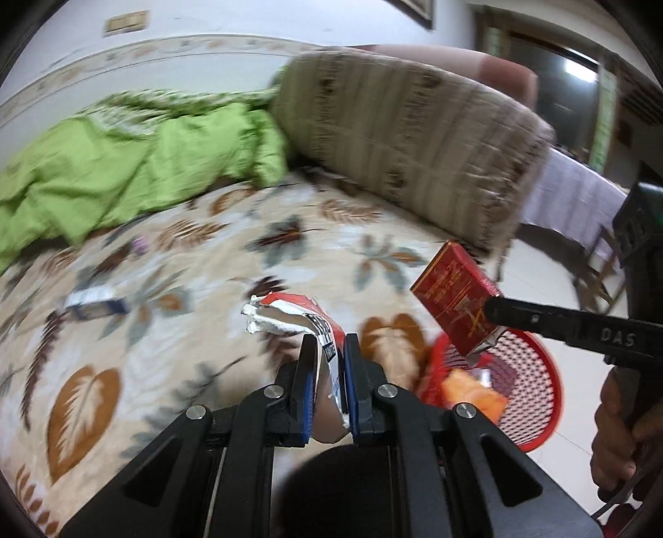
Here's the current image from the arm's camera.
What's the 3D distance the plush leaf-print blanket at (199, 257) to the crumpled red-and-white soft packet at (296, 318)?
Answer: 36.0 cm
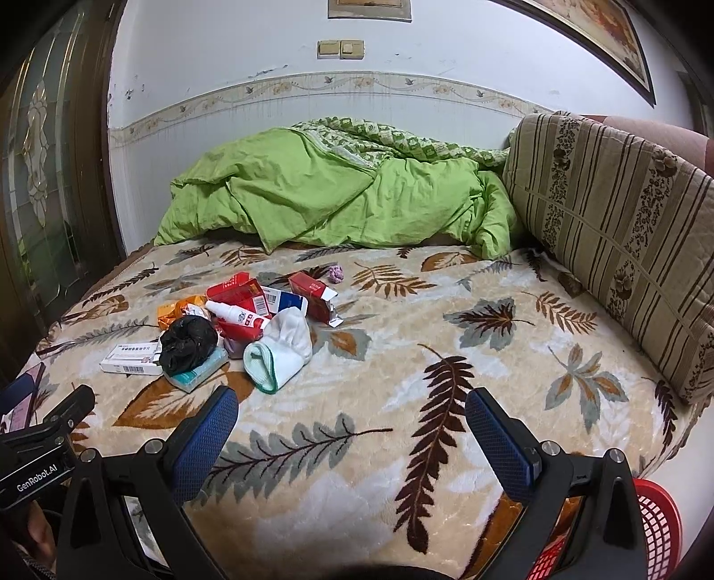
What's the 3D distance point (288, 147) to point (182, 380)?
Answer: 66.1 cm
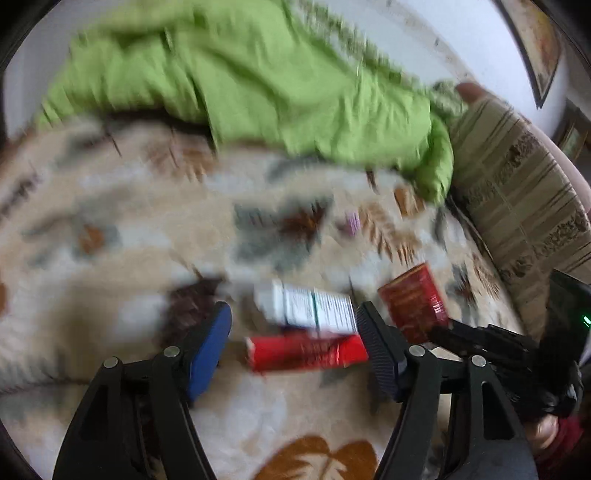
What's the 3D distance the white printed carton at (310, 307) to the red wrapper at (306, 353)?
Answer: 5.8 cm
